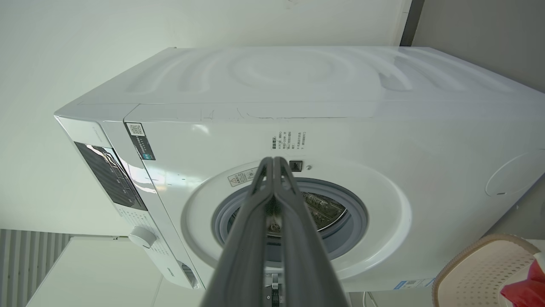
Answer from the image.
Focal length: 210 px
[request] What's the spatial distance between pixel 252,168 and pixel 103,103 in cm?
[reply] 25.6 cm
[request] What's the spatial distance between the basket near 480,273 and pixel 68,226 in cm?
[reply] 212.3 cm
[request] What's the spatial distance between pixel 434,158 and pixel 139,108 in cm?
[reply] 45.6 cm
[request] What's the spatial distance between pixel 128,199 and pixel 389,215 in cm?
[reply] 52.9 cm
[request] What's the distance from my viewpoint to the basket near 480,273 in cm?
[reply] 42.3 cm
